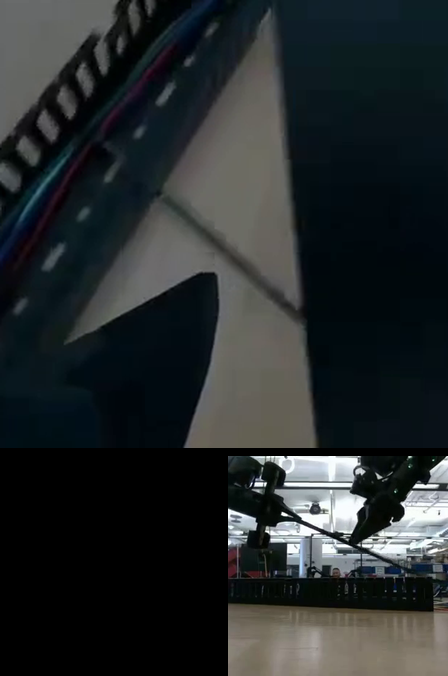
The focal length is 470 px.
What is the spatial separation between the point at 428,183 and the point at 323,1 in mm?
43

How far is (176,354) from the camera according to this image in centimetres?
8.6

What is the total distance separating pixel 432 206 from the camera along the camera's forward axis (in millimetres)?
93

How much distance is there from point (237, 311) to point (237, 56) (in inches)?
5.69

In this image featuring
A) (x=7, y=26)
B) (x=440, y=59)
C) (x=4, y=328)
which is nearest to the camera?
(x=440, y=59)

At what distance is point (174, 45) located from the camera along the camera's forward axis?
258 mm

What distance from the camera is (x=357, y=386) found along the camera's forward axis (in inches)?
3.94

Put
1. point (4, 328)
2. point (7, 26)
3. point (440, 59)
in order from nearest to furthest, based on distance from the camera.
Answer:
1. point (440, 59)
2. point (4, 328)
3. point (7, 26)

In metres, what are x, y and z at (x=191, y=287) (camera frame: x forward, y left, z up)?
(0.099, 0.006, -0.013)

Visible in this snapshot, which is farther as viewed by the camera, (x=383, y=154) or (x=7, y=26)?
(x=7, y=26)

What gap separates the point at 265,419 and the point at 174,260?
89mm

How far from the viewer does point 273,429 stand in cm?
22.3

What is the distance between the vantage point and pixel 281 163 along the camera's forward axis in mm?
264

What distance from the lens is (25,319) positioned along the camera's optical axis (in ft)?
0.726

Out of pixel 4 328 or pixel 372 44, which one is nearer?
pixel 372 44

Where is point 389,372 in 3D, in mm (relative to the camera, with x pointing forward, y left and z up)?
(98, -36, -32)

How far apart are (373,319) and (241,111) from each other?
0.640 feet

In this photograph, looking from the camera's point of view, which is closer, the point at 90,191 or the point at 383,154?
the point at 383,154

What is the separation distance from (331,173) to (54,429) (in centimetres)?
6.6

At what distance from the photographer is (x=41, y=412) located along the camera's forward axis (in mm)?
54

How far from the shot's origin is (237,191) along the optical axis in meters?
0.257

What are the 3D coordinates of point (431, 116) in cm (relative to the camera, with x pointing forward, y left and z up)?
(9.1, -4.3, 2.2)
